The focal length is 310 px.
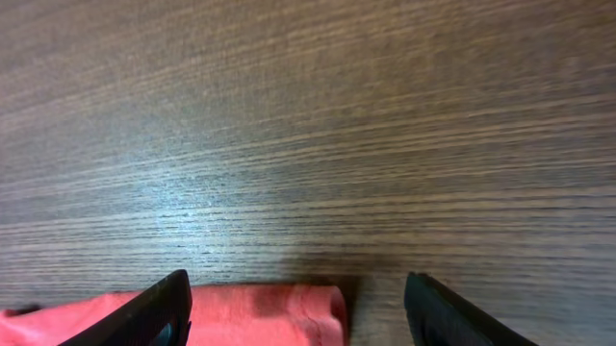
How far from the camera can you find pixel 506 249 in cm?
10.0

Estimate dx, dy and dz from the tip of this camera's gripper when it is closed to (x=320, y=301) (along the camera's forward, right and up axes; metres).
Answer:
(0.015, 0.006, -0.011)

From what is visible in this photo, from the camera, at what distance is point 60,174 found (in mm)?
166

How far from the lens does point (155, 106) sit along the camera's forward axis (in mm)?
150

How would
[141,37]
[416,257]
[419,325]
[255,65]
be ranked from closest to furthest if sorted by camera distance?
[419,325] → [416,257] → [255,65] → [141,37]

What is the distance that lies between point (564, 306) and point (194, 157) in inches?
5.70

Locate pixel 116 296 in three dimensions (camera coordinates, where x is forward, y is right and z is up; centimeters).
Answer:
(14.4, -8.8, -5.8)

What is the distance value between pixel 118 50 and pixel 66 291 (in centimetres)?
12.7

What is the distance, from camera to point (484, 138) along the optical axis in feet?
0.344

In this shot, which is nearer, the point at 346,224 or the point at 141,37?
the point at 346,224

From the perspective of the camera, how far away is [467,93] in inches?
4.25

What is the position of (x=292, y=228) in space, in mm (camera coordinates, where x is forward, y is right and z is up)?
(123, -5, -22)

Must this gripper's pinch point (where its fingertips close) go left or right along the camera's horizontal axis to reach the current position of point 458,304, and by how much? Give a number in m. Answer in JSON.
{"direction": "right", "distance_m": 0.035}

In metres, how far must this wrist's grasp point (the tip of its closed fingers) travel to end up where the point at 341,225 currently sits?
0.030

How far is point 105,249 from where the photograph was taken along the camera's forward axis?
0.499 ft

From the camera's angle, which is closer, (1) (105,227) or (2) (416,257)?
(2) (416,257)

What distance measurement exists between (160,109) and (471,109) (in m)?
0.134

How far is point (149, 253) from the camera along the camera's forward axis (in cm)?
14.3

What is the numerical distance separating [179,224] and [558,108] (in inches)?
5.91

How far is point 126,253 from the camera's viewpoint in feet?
0.484

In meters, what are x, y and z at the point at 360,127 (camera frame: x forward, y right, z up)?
(0.119, 0.021, 0.017)

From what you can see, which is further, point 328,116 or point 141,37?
point 141,37

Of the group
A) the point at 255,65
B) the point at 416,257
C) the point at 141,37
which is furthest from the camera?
the point at 141,37

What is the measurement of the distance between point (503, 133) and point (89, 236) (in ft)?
0.619

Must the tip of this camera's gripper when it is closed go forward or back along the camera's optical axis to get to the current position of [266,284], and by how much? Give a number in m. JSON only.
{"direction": "forward", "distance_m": 0.030}

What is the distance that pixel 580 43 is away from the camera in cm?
9.9

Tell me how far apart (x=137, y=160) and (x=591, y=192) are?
0.586ft
